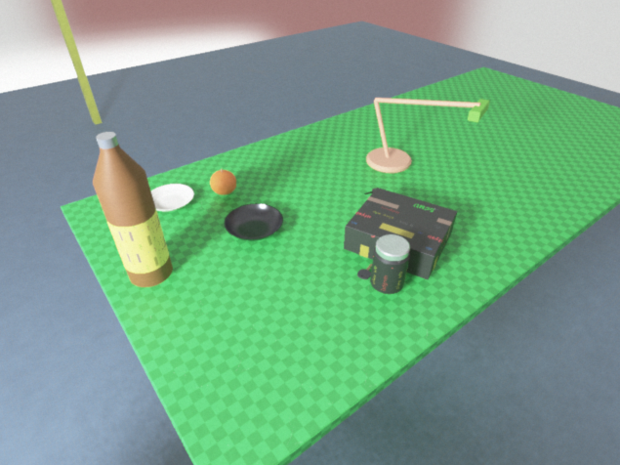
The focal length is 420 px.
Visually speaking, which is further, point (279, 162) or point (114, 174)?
point (279, 162)

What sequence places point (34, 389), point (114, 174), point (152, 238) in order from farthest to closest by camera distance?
point (34, 389)
point (152, 238)
point (114, 174)

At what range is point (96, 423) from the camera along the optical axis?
1577mm

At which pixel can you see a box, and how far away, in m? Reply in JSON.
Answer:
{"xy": [402, 222], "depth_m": 0.906}

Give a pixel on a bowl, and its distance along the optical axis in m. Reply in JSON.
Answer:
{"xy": [253, 222], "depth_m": 1.008}

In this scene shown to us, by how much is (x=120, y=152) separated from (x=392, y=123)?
0.987 metres

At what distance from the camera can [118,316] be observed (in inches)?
31.13

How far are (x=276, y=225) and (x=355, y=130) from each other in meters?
0.578

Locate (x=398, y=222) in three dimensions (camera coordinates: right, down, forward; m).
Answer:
(0.192, -0.022, 0.906)

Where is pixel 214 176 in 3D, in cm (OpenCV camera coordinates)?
(-24.4, -14.4, 107.2)

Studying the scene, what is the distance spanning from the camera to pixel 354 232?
894 millimetres

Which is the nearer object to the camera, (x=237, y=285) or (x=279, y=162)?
(x=237, y=285)

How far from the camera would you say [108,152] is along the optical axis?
0.688 metres

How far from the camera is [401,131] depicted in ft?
4.590

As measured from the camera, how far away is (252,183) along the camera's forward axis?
1151mm

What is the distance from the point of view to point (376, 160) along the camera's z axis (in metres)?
1.211

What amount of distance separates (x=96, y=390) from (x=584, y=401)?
76.29 inches

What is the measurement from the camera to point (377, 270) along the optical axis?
2.635 feet

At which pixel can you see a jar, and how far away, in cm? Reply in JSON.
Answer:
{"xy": [390, 264], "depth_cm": 77.6}

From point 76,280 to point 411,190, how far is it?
72.21 inches
